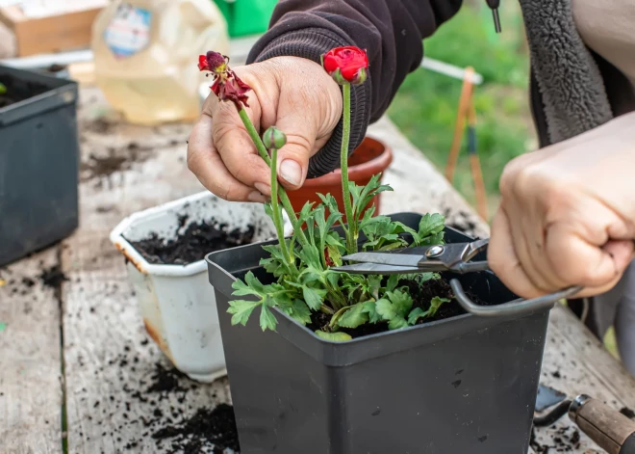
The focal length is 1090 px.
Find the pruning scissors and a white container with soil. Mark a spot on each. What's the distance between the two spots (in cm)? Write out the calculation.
Pruning scissors: pixel (452, 265), depth ≈ 58.2 cm
White container with soil: pixel (184, 273), depth ≈ 79.1 cm
Offset across the image ≈ 17.0 cm
Depth offset = 79.1 - 58.2 = 20.9 cm
Distance = √(offset across the image² + depth offset²) = √(17.0² + 20.9²) = 26.9 cm
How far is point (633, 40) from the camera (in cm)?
76.3
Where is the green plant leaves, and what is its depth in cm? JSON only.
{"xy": [332, 285], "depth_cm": 63.4}
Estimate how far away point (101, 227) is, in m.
1.10
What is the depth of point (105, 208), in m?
1.15
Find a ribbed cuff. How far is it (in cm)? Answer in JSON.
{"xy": [357, 99], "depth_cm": 76.7}
